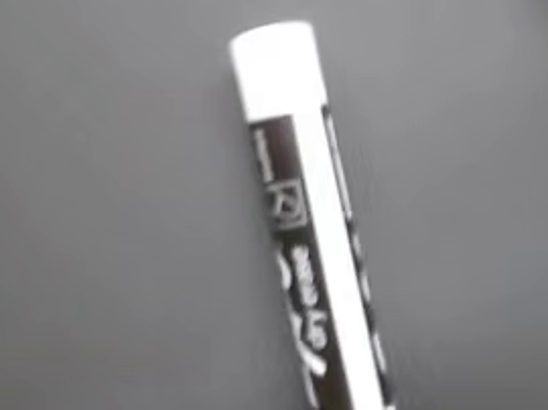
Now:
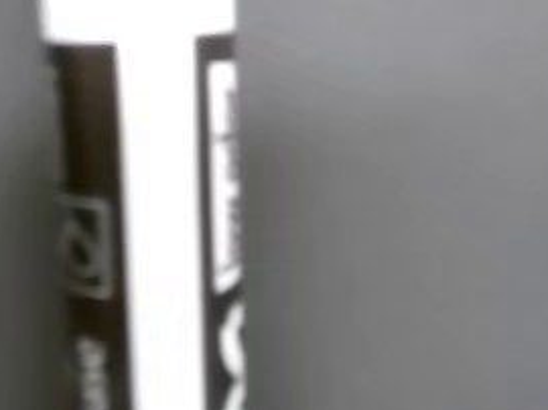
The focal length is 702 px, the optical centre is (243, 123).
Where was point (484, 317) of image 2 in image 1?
[475, 225]
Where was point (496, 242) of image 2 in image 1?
[472, 181]
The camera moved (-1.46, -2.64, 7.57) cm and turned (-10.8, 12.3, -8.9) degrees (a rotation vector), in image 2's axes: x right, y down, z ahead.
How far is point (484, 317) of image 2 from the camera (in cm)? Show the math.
Match in image 1: (475, 225)
Lens distortion: small
Corrected for the turn = (475, 225) rotated by (10.8, -12.3, 8.9) degrees = (308, 112)
Shift in y = 112 - 317 = -205 px
Pixels from centre = 112 - 123 = -11 px
Depth = (focal length * move down - pixels from centre * move ahead) / shift = (702 * (-2.64) - (-11) * 7.57) / (-205) = (-1853.28 - (-83.27)) / (-205) = -1770.01 / (-205) = 8.6 cm
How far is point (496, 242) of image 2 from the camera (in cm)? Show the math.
Match in image 1: (472, 181)
Lens distortion: small
Corrected for the turn = (472, 181) rotated by (10.8, -12.3, 8.9) degrees = (313, 71)
Shift in x = 313 - 496 = -183 px
Pixels from centre = 313 - 243 = 70 px
Depth = (focal length * move right - pixels from centre * move ahead) / shift = (702 * (-1.46) - 70 * 7.57) / (-183) = (-1024.92 - 529.9) / (-183) = -1554.82 / (-183) = 8.5 cm
